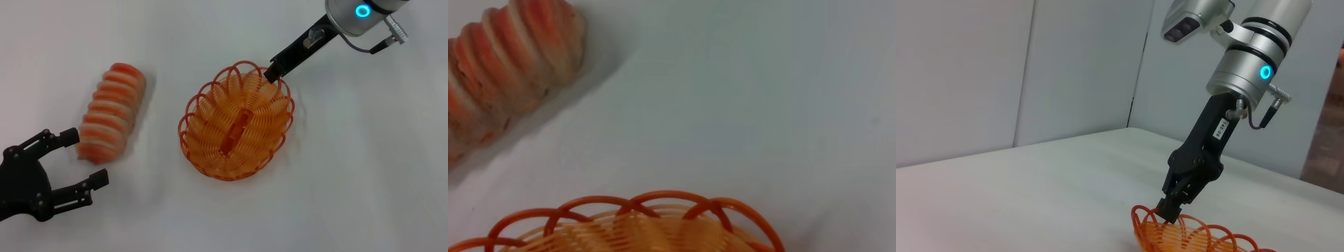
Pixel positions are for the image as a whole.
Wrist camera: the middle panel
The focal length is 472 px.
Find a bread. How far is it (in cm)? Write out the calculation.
Position in the image: (497, 63)
Edges: (463, 28), (526, 114)
Size in pixels = sqrt((526 - 463)^2 + (114 - 28)^2) = 107 px
True size ≈ 6.0 cm
Distance from the camera = focal length * true size / size in pixels = 472 * 6.0 / 107 = 26.5 cm
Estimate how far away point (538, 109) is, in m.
0.281
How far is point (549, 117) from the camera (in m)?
0.277
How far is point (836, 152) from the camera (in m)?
0.225
